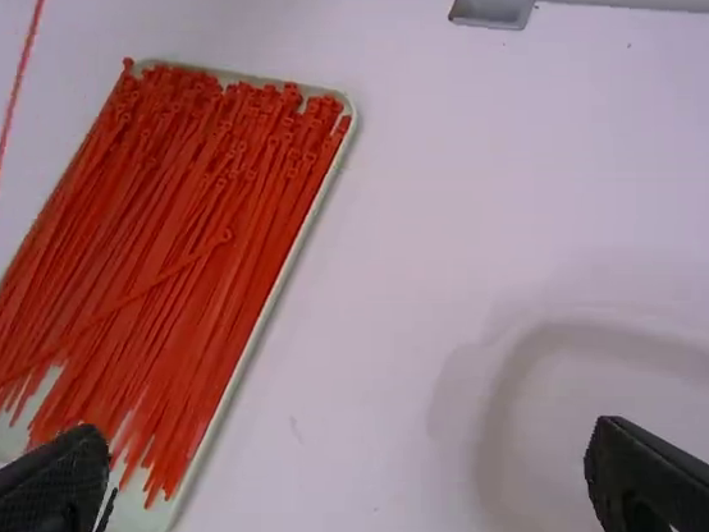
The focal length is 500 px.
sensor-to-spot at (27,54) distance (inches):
23
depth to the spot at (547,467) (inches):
11
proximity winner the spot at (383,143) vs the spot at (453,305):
spot at (453,305)
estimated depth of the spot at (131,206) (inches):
17
